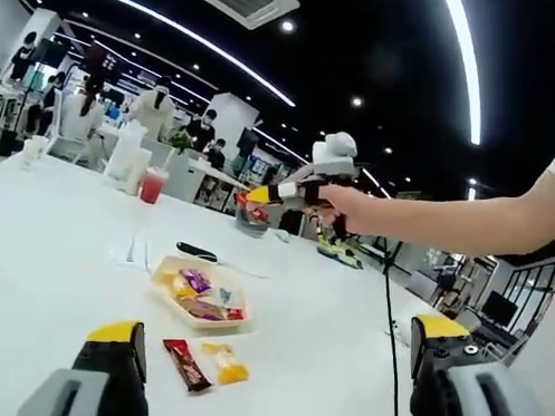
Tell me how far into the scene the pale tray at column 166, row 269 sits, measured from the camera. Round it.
The photo places the pale tray at column 166, row 269 at a depth of 0.4 metres.

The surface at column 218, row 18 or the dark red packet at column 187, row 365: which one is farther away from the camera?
Depth comparison of the surface at column 218, row 18 and the dark red packet at column 187, row 365: the farther is the surface at column 218, row 18.

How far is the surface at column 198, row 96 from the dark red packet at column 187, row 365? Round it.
Between the surface at column 198, row 96 and the dark red packet at column 187, row 365, the distance is 6.7 metres.

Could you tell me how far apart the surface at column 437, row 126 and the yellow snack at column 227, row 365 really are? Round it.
The 3D distance between the surface at column 437, row 126 and the yellow snack at column 227, row 365 comes to 4.0 metres.

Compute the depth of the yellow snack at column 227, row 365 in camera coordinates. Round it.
The camera sees the yellow snack at column 227, row 365 at a depth of 0.3 metres.

